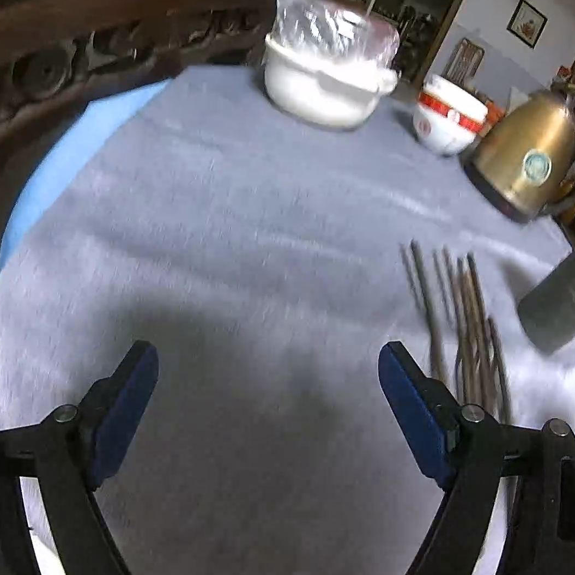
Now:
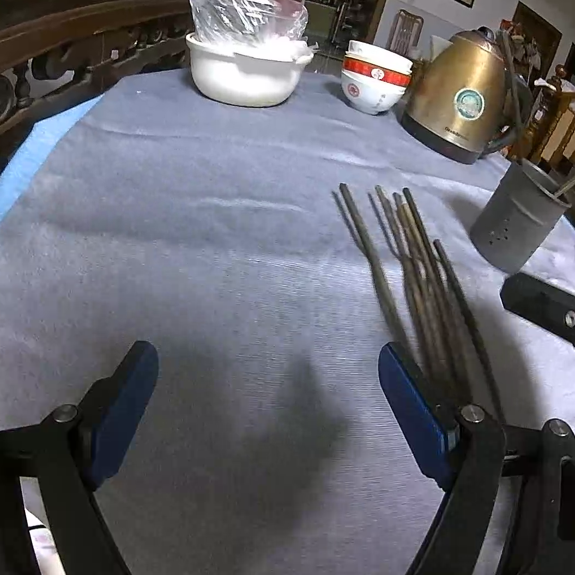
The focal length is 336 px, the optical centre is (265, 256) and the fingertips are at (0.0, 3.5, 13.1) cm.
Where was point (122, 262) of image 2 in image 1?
[179, 300]
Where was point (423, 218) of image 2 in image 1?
[482, 289]
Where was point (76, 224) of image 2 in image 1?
[128, 240]
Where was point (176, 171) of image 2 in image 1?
[242, 195]
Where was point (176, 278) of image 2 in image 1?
[238, 330]
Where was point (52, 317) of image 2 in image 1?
[93, 355]
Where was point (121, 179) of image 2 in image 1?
[181, 192]
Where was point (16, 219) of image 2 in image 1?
[58, 220]
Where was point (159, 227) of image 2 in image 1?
[221, 262]
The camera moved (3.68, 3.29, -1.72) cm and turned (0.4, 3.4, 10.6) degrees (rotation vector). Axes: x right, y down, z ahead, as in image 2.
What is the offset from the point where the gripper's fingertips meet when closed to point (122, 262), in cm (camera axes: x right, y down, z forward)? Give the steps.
In image 1: (179, 300)
Lens distortion: small
Without the rotation = (179, 300) rotated by (-0.4, -3.4, -10.6) degrees = (167, 320)
Disparity in y = 320 − 262 = 58 px
Pixels from centre = 320 − 256 = 64 px
Depth = (focal length × move down − pixels from centre × move ahead) / disparity = (336 × 3.29 − 64 × (-1.72)) / 58 = (1105.44 − (-110.08)) / 58 = 1215.52 / 58 = 21.0 cm
Right of the camera ≈ -9.5 cm
Down from the camera ≈ 0.4 cm
Offset = (right, down, depth) − fingertips = (-9.5, 0.4, 21.0) − (0.0, 3.5, 13.1) = (-9.5, -3.1, 7.9) cm
Between the fingers? no
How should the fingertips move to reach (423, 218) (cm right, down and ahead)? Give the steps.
In image 1: (482, 289)
Lens distortion: significant, but it mostly cancels in the depth
Without the rotation = (482, 289) rotated by (-0.4, -3.4, -10.6) degrees = (457, 253)
Disparity in y = 253 − 218 = 35 px
Pixels from centre = 253 − 256 = -3 px
Depth = (focal length × move down − pixels from centre × move ahead) / disparity = (336 × 3.29 − (-3) × (-1.72)) / 35 = (1105.44 − 5.16) / 35 = 1100.28 / 35 = 31.4 cm
Right of the camera ≈ 16.1 cm
Down from the camera ≈ -3.9 cm
Offset = (right, down, depth) − fingertips = (16.1, -3.9, 31.4) − (0.0, 3.5, 13.1) = (16.1, -7.4, 18.3) cm
Between the fingers? no
